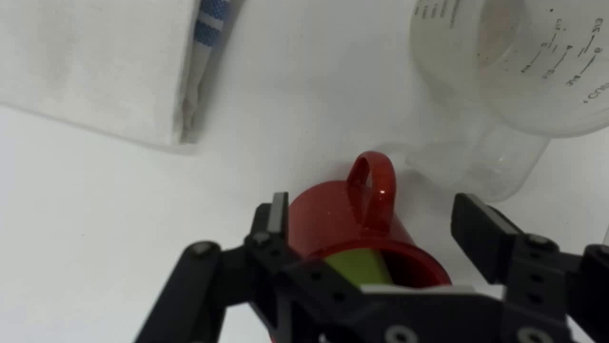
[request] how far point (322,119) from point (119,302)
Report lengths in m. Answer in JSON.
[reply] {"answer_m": 0.207}
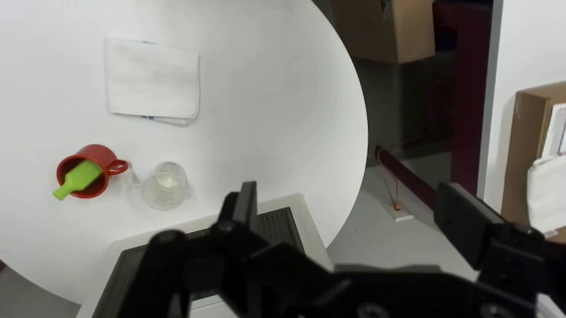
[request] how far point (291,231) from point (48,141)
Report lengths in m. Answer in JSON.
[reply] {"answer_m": 0.524}
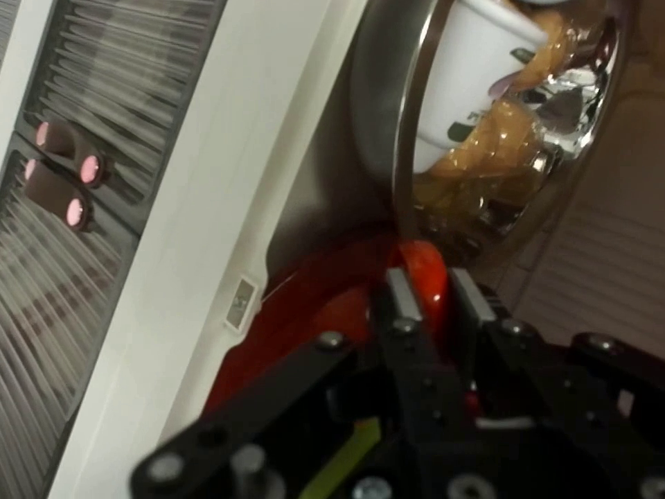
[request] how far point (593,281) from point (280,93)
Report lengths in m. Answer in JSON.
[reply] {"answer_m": 0.313}
